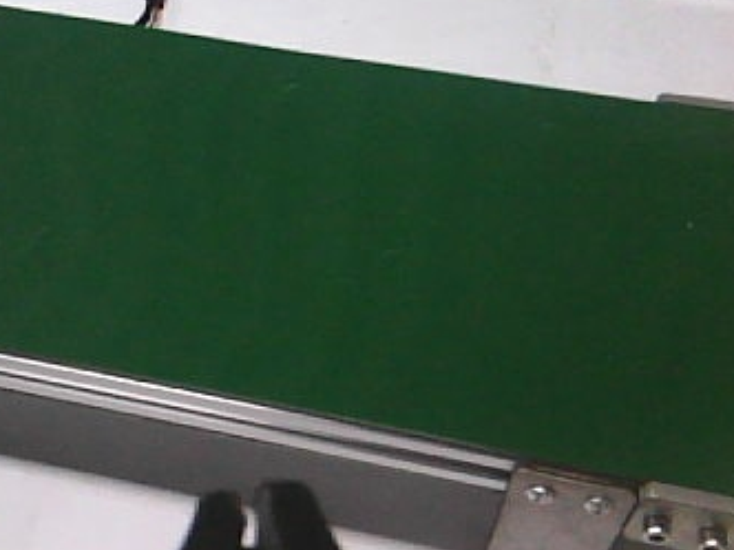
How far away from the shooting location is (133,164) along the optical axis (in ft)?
1.181

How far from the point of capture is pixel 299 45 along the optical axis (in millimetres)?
500

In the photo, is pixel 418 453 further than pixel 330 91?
No

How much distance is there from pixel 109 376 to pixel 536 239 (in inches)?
5.51

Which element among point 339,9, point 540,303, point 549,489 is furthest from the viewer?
point 339,9

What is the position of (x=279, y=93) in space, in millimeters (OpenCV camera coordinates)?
(-31, -64, 383)

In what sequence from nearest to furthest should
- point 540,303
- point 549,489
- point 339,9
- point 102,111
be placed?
1. point 549,489
2. point 540,303
3. point 102,111
4. point 339,9

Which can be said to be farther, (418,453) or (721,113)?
(721,113)

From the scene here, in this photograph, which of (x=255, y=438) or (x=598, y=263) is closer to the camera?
(x=255, y=438)

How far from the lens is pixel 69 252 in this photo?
337 mm

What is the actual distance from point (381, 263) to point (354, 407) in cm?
5.2

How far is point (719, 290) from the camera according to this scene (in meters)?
0.344

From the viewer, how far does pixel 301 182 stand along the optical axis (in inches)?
14.17

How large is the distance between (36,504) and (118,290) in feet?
0.286

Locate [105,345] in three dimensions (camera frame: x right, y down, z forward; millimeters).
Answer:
(-78, 21, 317)

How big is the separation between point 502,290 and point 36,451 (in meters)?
0.165

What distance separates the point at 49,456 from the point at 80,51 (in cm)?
14.6

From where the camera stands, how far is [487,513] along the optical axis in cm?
33.0

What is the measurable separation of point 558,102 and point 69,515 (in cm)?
21.9

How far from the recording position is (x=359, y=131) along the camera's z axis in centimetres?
37.5

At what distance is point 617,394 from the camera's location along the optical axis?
1.048 feet

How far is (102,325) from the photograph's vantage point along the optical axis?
32.1cm

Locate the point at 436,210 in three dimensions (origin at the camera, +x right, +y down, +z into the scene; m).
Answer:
(0.022, -0.021, 0.356)
